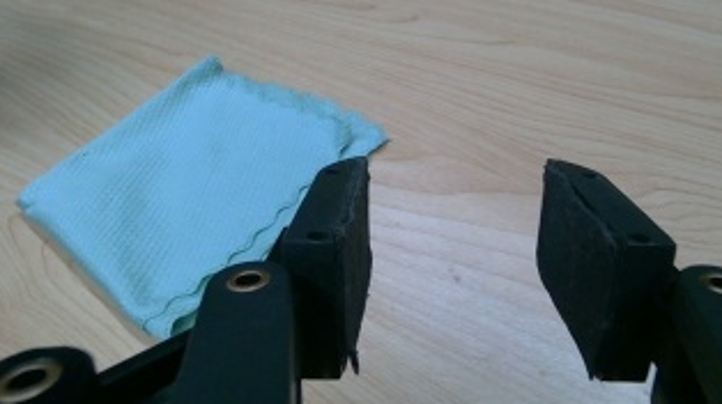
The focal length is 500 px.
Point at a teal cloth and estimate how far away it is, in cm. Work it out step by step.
Location: (164, 205)
Edge pixels: (88, 272), (293, 92)
Apparent size = sqrt((293 - 88)^2 + (272 - 92)^2) = 273 px
Actual size: about 12.9 cm
Depth = focal length * actual size / apparent size = 500 * 12.9 / 273 = 23.6 cm
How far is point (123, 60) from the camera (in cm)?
31.9
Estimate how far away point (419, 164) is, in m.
0.236
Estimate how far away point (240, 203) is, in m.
0.228
